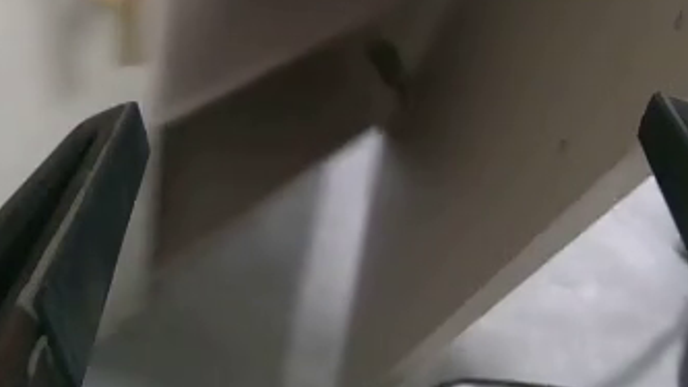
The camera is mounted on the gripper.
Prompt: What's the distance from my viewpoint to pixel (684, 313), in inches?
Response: Around 42.6 in.

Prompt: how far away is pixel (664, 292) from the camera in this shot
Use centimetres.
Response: Estimated at 109.3 cm.

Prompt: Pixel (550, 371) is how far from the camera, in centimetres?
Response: I'd say 95.6 cm.

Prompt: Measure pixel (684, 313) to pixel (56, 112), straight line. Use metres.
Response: They're about 1.025 m apart.

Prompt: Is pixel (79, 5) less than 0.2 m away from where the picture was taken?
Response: no

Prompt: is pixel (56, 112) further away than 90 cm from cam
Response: no

